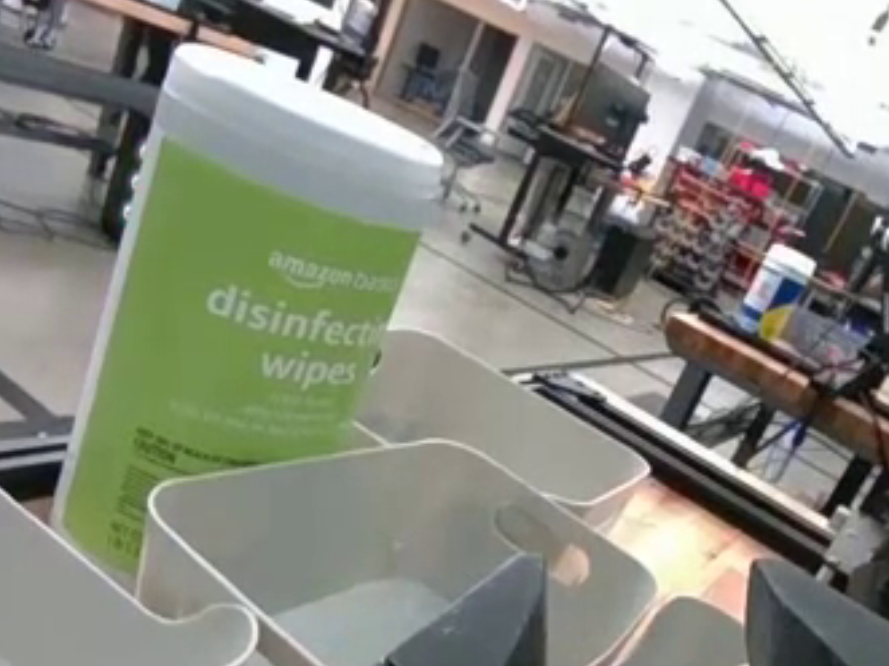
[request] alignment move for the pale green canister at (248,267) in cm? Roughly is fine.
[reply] left by 13 and up by 2
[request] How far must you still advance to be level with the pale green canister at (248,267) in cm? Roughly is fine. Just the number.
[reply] 21
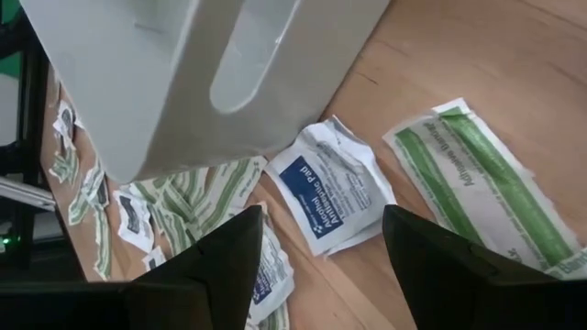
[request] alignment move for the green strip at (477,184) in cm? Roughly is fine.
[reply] right by 5 and up by 1
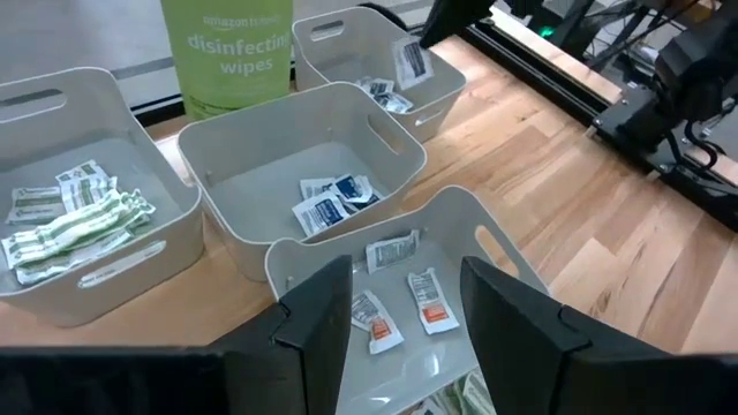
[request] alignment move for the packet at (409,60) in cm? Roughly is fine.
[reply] right by 3 and up by 7
